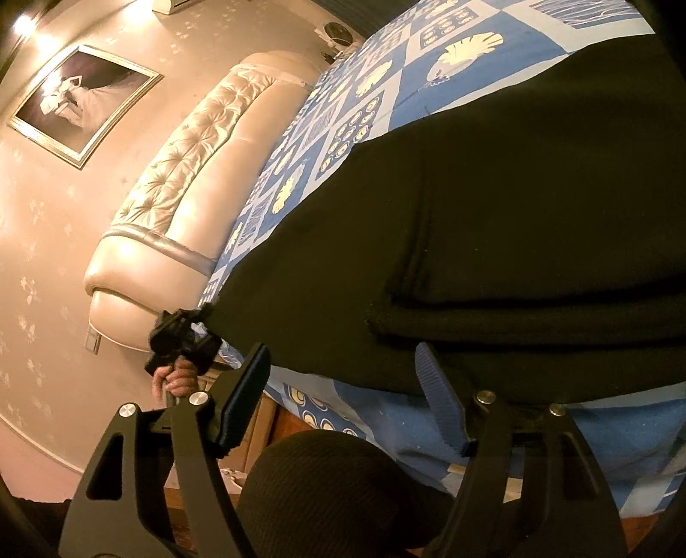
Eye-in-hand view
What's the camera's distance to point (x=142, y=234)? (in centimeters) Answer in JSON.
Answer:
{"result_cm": 81.2}
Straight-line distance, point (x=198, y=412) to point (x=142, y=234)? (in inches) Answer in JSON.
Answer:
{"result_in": 42.7}
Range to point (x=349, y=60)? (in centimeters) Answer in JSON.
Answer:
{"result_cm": 107.3}
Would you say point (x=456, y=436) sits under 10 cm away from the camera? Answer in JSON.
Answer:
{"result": true}
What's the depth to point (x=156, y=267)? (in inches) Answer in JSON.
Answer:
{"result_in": 32.3}
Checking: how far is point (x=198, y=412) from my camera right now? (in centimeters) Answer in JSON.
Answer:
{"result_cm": 6.4}
